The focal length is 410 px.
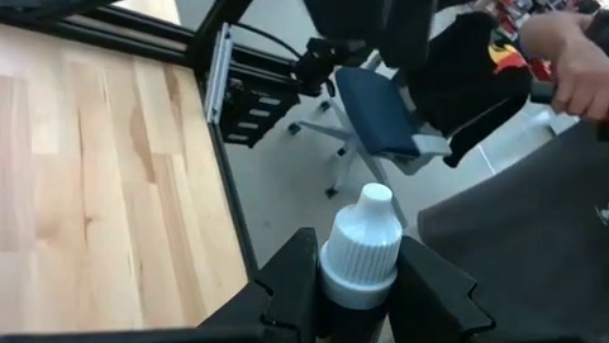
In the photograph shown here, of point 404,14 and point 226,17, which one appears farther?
point 226,17

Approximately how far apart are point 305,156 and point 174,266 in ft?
5.509

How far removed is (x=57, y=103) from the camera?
504mm

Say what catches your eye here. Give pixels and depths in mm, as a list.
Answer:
- white cap (361, 249): 81 mm

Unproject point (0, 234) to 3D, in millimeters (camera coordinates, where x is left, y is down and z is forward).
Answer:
(290, 60, 397)

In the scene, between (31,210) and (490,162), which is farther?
(490,162)

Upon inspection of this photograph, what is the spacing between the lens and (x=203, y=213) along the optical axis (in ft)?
1.801

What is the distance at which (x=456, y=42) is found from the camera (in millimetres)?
1945

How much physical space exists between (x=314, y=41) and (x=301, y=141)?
138.9 centimetres

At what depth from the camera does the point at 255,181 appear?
183.1cm

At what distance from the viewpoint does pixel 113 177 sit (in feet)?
1.632

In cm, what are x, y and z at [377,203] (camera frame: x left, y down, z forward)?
(-1.5, 0.6, 8.2)

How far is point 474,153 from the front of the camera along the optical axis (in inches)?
137.51

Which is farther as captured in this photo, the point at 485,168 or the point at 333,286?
the point at 485,168

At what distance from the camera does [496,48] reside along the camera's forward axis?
186.6 cm

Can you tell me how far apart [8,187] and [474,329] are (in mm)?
487

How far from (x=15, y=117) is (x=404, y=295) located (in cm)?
51.7

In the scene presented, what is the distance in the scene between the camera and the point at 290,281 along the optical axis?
74 mm
